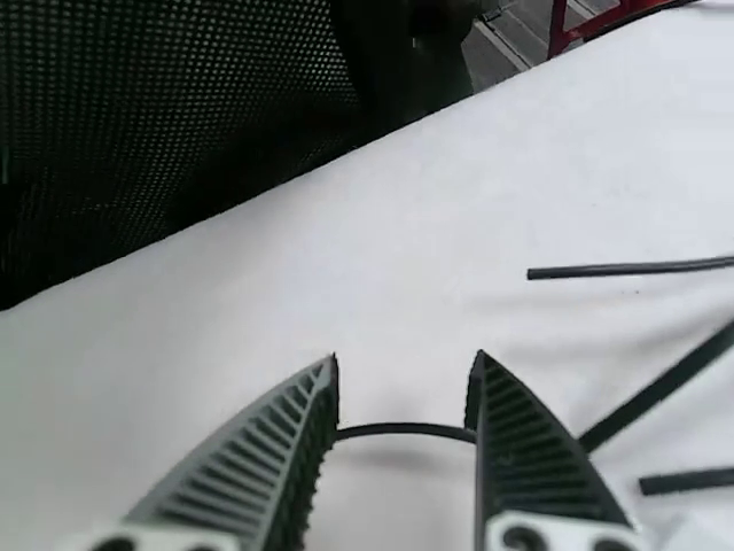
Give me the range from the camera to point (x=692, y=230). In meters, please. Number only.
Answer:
0.16
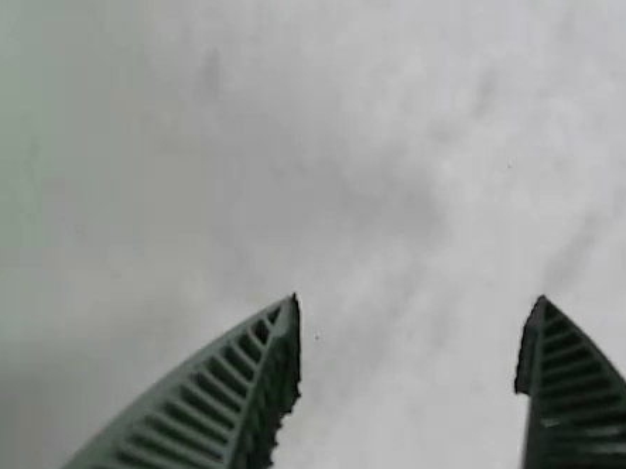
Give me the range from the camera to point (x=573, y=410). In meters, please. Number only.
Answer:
0.09
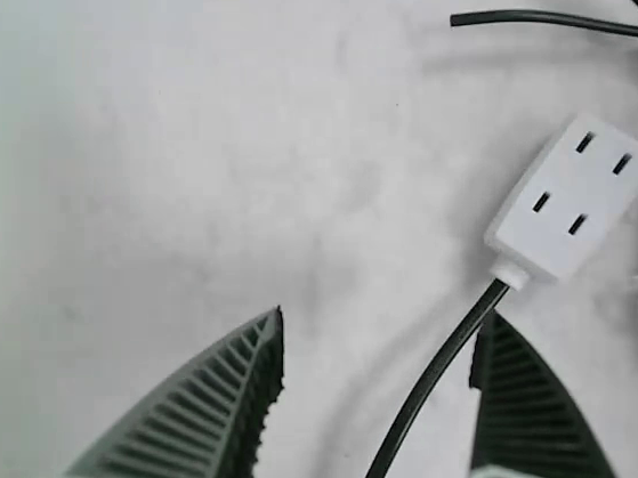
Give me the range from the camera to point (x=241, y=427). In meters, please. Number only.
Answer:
0.09
